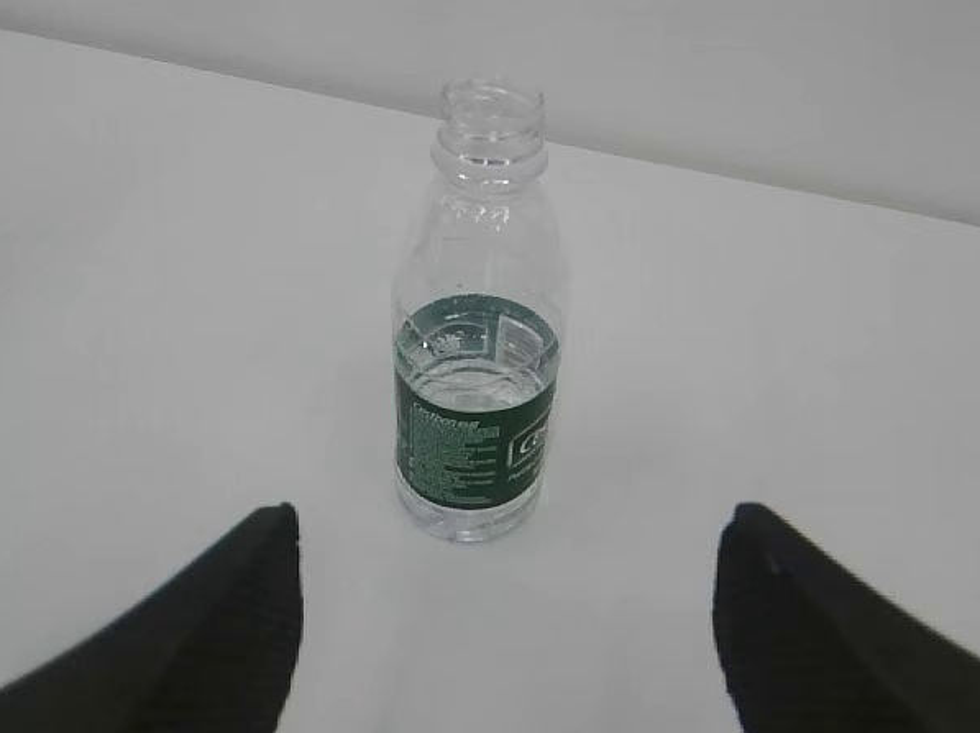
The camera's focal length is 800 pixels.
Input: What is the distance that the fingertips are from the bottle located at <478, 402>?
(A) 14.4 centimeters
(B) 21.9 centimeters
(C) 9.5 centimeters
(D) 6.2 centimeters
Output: (A)
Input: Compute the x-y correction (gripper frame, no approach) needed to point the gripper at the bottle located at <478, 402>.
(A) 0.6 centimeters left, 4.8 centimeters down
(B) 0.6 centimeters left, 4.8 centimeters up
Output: (A)
